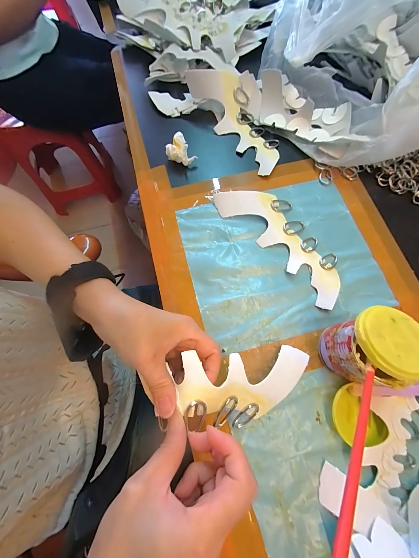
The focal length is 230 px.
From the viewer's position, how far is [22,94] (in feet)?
2.249

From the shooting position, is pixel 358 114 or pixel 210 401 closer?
pixel 210 401

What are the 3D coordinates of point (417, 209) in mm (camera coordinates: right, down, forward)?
(309, -103, 344)

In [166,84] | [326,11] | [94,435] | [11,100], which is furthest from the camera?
[11,100]

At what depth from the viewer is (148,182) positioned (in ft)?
1.179

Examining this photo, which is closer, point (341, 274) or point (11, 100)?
point (341, 274)

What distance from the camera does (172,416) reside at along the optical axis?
0.191 metres

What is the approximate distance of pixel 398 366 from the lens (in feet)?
0.628

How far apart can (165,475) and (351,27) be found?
58.7cm

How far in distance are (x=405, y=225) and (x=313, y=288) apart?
0.587ft

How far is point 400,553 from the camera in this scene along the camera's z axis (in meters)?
0.201

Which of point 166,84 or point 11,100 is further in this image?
point 11,100

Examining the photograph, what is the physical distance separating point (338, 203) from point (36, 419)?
0.471 meters

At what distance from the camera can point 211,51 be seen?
0.412 meters

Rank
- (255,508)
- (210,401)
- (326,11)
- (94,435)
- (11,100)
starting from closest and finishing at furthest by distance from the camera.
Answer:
(210,401) < (255,508) < (94,435) < (326,11) < (11,100)

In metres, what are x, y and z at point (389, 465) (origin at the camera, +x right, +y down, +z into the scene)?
(0.181, 0.188, 0.233)

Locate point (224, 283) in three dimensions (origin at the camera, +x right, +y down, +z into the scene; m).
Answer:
(0.019, 0.006, 0.306)

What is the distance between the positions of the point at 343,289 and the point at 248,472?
0.792 feet

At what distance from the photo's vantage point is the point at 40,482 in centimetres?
22.4

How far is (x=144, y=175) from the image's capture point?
0.367 meters

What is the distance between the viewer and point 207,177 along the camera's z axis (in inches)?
14.36

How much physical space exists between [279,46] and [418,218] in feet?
1.174

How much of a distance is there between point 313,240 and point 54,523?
1.598ft
